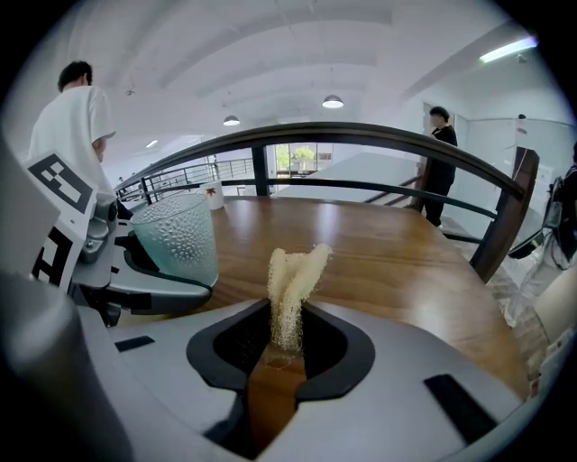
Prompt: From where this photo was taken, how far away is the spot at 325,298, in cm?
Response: 15.6

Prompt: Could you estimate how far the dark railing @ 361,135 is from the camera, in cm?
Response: 39.9

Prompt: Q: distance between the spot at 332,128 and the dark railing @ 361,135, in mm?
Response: 109

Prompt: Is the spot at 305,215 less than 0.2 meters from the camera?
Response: no

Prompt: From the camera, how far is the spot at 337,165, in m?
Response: 1.671

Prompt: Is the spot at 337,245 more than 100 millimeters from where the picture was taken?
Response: yes

